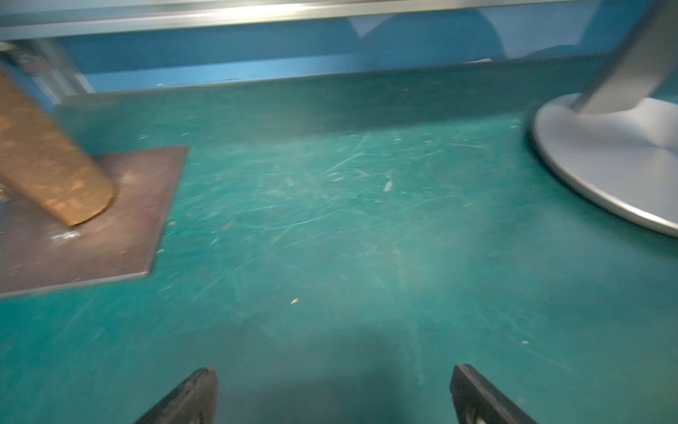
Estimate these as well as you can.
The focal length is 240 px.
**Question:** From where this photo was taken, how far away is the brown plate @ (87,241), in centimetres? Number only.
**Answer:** 17.7

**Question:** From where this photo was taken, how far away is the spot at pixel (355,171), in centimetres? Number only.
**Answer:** 22.2

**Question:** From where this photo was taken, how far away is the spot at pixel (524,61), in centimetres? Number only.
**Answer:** 36.6

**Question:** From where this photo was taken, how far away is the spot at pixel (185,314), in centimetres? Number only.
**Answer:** 14.3

